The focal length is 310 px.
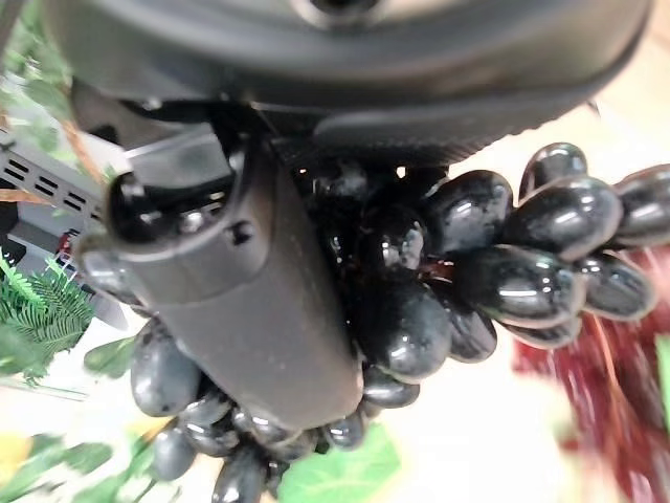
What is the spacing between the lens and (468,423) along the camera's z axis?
0.204m

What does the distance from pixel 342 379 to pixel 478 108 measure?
0.223 ft

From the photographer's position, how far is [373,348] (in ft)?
0.264

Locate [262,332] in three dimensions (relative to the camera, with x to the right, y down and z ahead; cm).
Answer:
(-1.5, 1.5, 6.4)

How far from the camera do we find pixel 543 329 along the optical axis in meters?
0.088

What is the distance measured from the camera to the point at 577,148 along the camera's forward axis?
0.321ft

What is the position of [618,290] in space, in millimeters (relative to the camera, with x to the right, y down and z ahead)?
(81, 9, 89)

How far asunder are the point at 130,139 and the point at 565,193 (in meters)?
0.096

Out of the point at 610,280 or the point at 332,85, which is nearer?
the point at 332,85

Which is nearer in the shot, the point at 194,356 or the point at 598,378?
the point at 194,356

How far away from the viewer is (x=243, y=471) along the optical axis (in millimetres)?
102

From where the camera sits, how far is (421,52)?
0.139 ft

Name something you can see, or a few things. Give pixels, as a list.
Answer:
- black grapes [501,281]

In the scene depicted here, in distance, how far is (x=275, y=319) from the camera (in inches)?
2.48

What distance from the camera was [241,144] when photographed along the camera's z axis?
0.058m

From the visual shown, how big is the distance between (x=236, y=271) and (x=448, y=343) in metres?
0.053
